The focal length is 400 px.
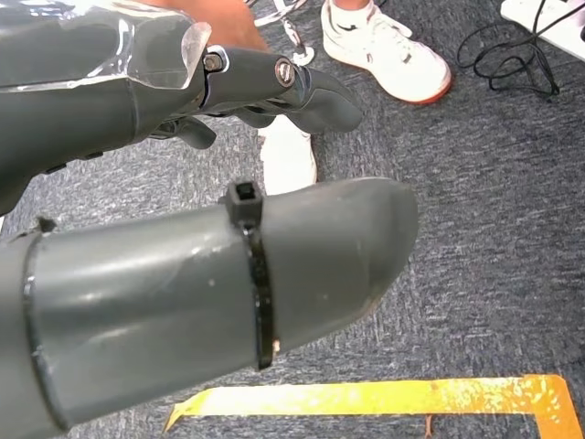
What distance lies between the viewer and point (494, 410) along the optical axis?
51.2 centimetres

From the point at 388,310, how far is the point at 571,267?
23.7cm

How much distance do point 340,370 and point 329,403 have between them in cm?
4.9

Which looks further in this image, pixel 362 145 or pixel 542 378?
pixel 362 145

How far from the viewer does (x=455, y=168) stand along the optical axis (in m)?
0.640

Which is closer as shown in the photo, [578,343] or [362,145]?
[578,343]

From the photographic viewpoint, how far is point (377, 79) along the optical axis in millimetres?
733

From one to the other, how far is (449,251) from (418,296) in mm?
80

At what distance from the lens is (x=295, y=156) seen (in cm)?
70.3

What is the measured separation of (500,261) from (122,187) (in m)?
0.762

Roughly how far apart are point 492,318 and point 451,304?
0.171ft

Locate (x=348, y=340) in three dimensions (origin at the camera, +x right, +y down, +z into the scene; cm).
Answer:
(8.3, 18.2, 60.3)

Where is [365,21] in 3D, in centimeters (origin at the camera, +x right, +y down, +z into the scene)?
(12.6, -34.8, 70.1)

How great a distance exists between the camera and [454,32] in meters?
0.727

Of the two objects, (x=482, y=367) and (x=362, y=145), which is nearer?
(x=482, y=367)

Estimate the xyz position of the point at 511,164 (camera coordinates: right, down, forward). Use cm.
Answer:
(32.3, -8.2, 61.3)

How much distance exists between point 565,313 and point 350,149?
0.393 meters

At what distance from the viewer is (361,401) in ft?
1.855

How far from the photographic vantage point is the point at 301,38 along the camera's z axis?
2.762ft

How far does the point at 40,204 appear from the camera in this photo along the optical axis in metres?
0.964

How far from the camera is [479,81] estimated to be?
67.8 cm
